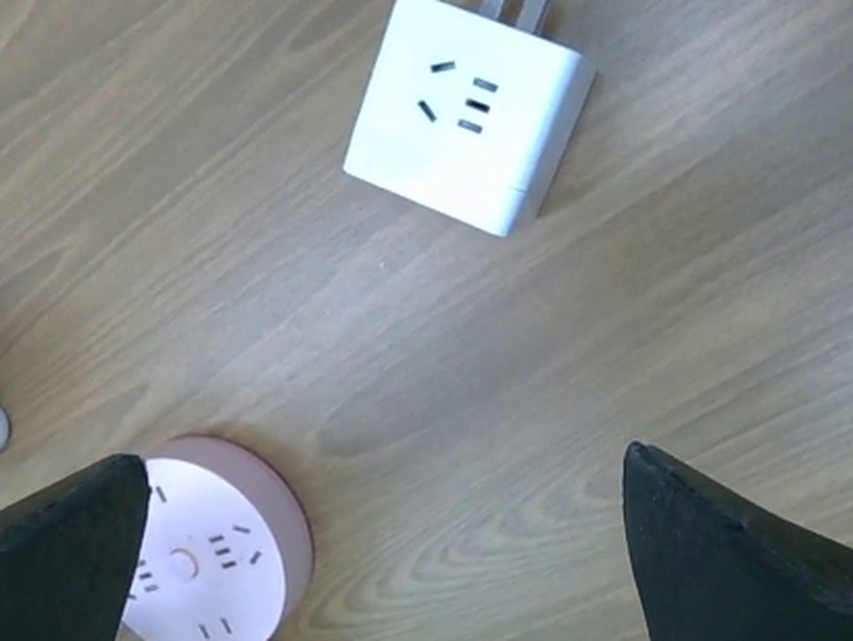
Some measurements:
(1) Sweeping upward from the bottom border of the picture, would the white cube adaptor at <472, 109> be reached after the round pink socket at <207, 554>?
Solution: yes
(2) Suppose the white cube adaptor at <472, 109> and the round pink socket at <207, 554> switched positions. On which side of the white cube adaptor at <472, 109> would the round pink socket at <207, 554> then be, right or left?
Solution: right
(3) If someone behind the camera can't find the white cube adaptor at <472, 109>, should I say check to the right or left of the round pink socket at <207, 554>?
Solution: right
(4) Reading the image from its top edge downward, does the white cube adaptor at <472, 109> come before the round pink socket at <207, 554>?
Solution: yes
